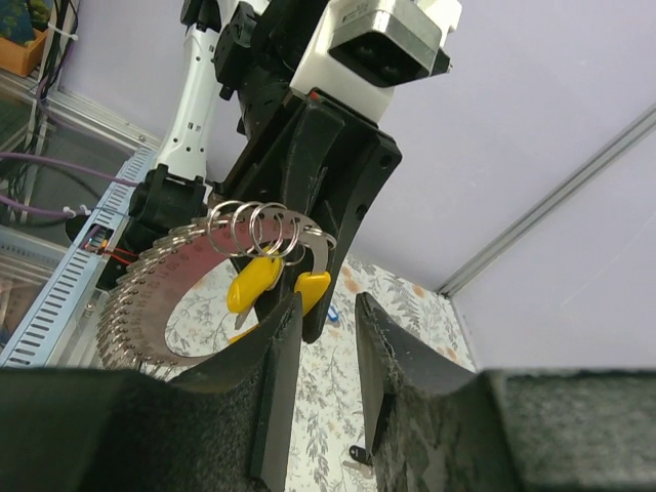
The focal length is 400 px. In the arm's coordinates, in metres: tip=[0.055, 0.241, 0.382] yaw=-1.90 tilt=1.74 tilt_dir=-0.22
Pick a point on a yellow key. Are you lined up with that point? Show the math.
Yellow key: pixel (260, 274)
Going straight down, the gripper lands: below the picture
Gap right in the picture ≈ -0.014 m
Gap up in the picture ≈ 0.046 m
Picture right, in the arm's axes = (cos(yaw), sin(yaw)) = (cos(-1.90), sin(-1.90)) = (-0.323, -0.946)
Picture up, in the arm's axes = (-sin(yaw), cos(yaw)) = (0.946, -0.323)
Move = gap right × picture right + gap up × picture up = -0.014 × (-0.323, -0.946) + 0.046 × (0.946, -0.323) = (0.048, -0.002) m
Target = tip + move = (0.055, 0.241) + (0.048, -0.002) = (0.103, 0.239) m
Length of the move = √(0.048² + (-0.002)²) = 0.048 m
Lined up (within 0.02 m)? 0.048 ≥ 0.02, so no
